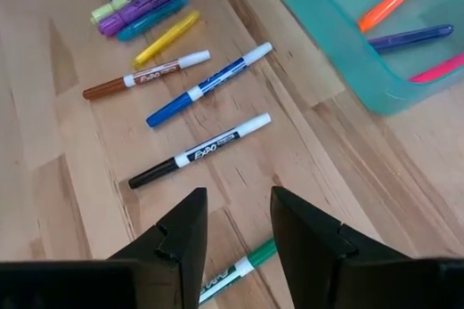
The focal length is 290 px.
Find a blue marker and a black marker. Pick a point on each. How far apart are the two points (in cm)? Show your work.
Blue marker: pixel (188, 98), depth ≈ 26.6 cm
Black marker: pixel (176, 162), depth ≈ 25.0 cm
Gap in the image plane ≈ 5.9 cm
Depth gap = 26.6 − 25.0 = 1.6 cm
Total distance = √(gap in the image plane² + depth gap²) = √(5.9² + 1.6²) = 6.1 cm
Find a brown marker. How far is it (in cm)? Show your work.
Position in the image: (142, 77)
Opposite edges: (83, 96), (210, 54)
Size in pixels = √((210 − 83)² + (96 − 54)²) = 134 px
True size ≈ 13.6 cm
Distance from the camera = focal length × true size ÷ size in pixels = 290 × 13.6 ÷ 134 = 29.4 cm
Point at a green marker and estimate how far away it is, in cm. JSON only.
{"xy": [249, 263], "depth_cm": 21.5}
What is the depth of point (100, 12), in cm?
31.6
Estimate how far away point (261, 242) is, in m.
0.226
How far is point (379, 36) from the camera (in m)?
0.254
